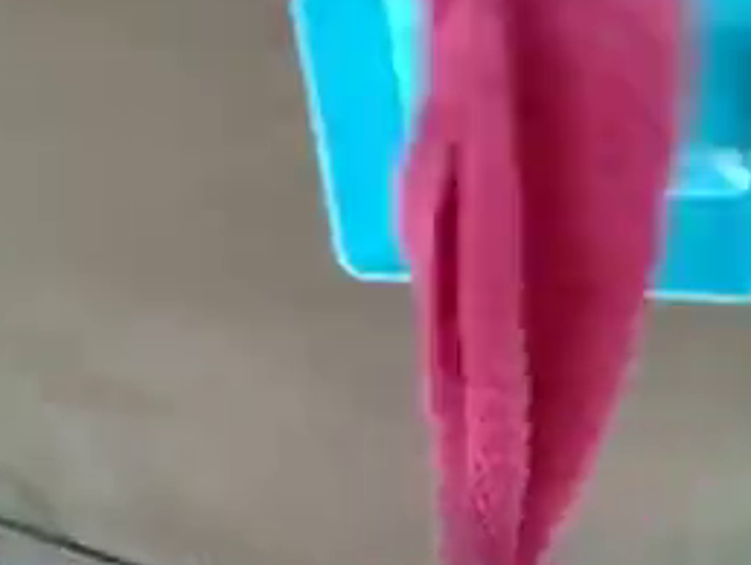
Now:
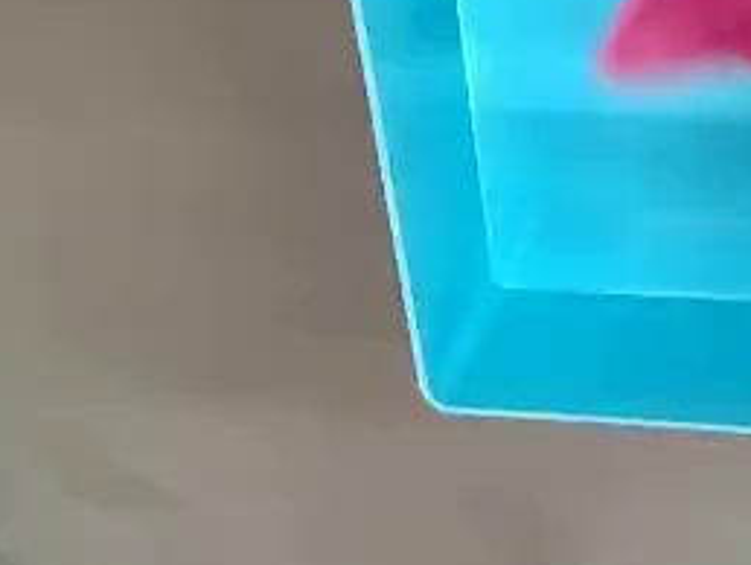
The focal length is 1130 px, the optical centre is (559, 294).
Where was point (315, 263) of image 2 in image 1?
[256, 163]
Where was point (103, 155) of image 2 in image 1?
[70, 63]
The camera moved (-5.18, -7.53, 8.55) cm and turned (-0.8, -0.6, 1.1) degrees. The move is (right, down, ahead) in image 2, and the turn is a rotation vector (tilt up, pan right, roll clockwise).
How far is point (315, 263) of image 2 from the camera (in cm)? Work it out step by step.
Same point in image 1: (256, 163)
Lens distortion: small
With the camera's turn undone = (256, 163) rotated by (0.8, 0.6, -1.1) degrees = (266, 153)
Shift in y = 153 - 263 = -110 px
Pixels from centre = 153 - 294 = -141 px
Depth = (focal length * move down - pixels from centre * move ahead) / shift = (1130 * (-7.53) - (-141) * 8.55) / (-110) = (-8508.9 - (-1205.55)) / (-110) = -7303.35 / (-110) = 66.4 cm
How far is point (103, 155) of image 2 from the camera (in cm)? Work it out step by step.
Same point in image 1: (70, 63)
Lens distortion: small
With the camera's turn undone = (70, 63) rotated by (0.8, 0.6, -1.1) degrees = (78, 57)
Shift in y = 57 - 155 = -98 px
Pixels from centre = 57 - 294 = -237 px
Depth = (focal length * move down - pixels from centre * move ahead) / shift = (1130 * (-7.53) - (-237) * 8.55) / (-98) = (-8508.9 - (-2026.35)) / (-98) = -6482.55 / (-98) = 66.1 cm
